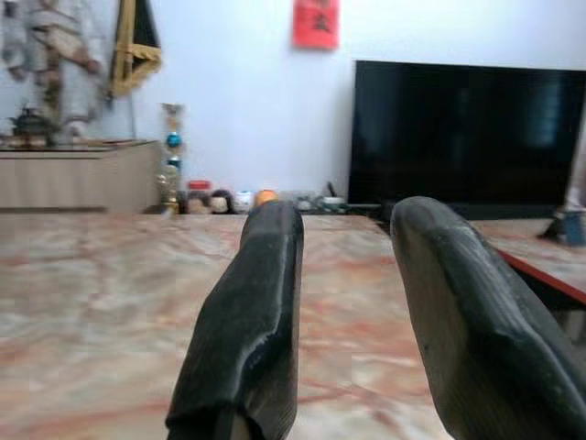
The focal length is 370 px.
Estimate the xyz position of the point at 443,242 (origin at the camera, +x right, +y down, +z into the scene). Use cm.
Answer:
(2.9, 0.6, 7.2)

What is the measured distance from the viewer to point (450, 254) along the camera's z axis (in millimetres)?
69

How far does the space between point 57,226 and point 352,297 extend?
74.5cm

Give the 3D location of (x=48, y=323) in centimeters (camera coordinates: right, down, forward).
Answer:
(-31.7, 14.3, 48.1)

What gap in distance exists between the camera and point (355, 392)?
1.216 ft

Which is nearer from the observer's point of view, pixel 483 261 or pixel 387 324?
pixel 483 261

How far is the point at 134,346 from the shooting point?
43.5 cm

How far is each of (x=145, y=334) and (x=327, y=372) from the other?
0.757ft

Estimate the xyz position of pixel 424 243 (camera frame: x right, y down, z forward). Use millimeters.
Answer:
(27, 6, 76)

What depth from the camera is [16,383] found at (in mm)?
372

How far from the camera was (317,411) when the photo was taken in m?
0.345

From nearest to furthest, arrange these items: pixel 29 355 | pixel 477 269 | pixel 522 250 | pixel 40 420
pixel 477 269 → pixel 40 420 → pixel 29 355 → pixel 522 250

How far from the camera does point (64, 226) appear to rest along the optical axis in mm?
897

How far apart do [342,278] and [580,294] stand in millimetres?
395

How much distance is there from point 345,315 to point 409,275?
1.466 ft

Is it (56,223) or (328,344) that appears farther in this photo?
(56,223)

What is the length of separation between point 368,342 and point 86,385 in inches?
12.32

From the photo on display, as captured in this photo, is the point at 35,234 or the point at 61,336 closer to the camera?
the point at 61,336

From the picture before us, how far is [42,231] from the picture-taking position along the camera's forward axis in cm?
86.4

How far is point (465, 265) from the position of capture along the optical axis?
6.5 centimetres

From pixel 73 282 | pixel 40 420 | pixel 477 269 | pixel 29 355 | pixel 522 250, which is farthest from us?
pixel 522 250

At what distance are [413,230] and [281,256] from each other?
0.033 m

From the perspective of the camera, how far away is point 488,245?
0.071 m
